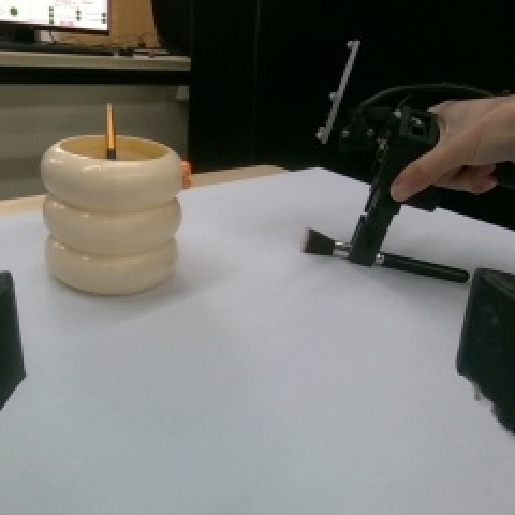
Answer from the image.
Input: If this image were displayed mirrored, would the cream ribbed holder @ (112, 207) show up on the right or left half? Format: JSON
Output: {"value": "right"}
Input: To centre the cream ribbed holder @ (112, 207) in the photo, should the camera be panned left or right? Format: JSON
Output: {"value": "left"}
